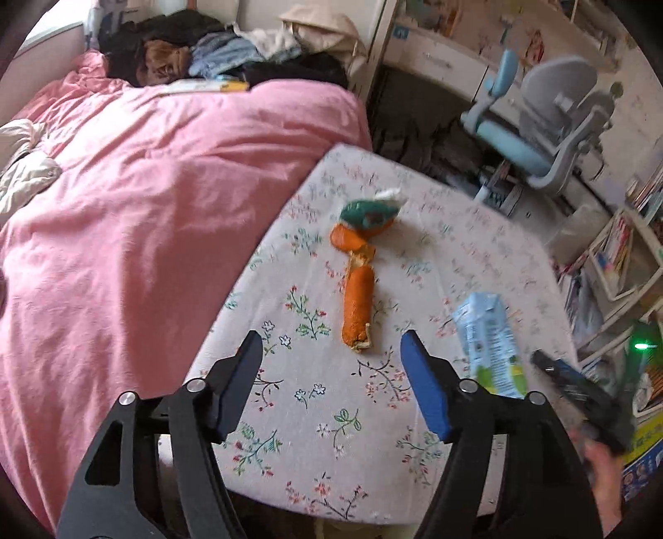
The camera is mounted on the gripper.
estimated width of the orange wrapper at (357, 302) (metres) ... 0.024
Euclidean the pink quilt at (123, 263)–the orange wrapper at (357, 302) (metres) ... 0.202
depth reading for the orange wrapper at (357, 302) (metres) ... 0.213
